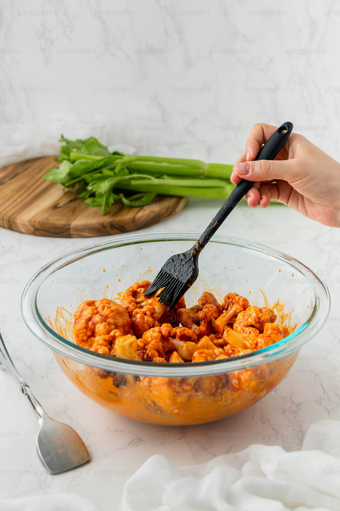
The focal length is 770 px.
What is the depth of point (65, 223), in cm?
98.7
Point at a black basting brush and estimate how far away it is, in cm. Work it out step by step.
Pixel: (188, 260)
Endpoints: (159, 300), (289, 122)
Size in the image = √((289 − 159)² + (300 − 122)²) = 220 px
Actual size ≈ 20.2 cm
Distance from the camera = focal length × actual size / size in the image = 770 × 20.2 / 220 = 70.7 cm
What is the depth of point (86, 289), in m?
0.750
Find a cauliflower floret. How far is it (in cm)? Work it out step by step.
Pixel: (99, 323)
Endpoints: (74, 332), (127, 312)
Size in the image = √((127 − 74)² + (332 − 312)²) = 57 px
Actual size ≈ 4.8 cm
Distance from the camera = focal length × actual size / size in the image = 770 × 4.8 / 57 = 64.8 cm
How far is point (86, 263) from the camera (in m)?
0.737
